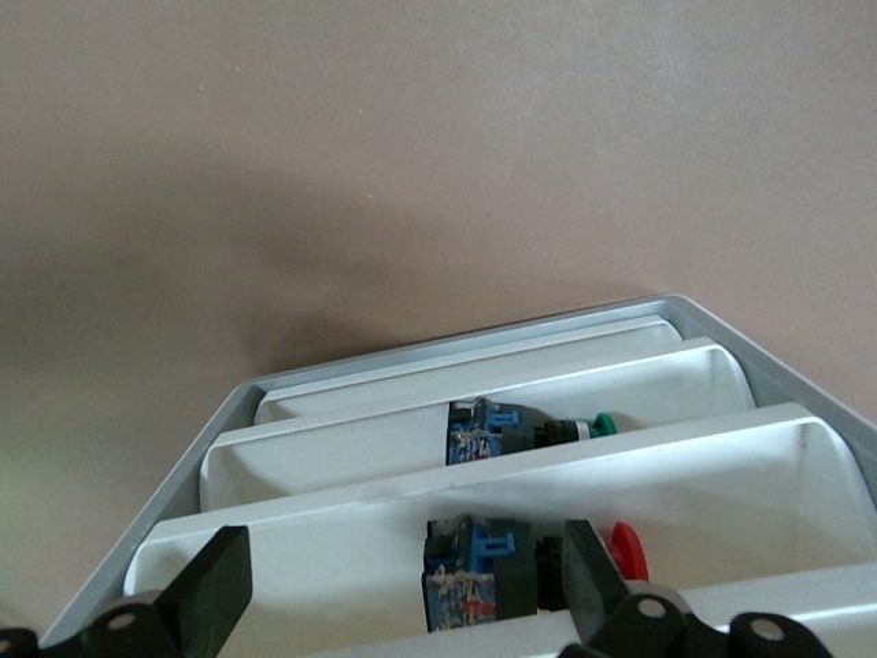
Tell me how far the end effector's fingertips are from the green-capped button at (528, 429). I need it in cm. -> 8.7
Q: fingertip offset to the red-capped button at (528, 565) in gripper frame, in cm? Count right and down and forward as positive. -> [3.9, 1.5, 1.0]
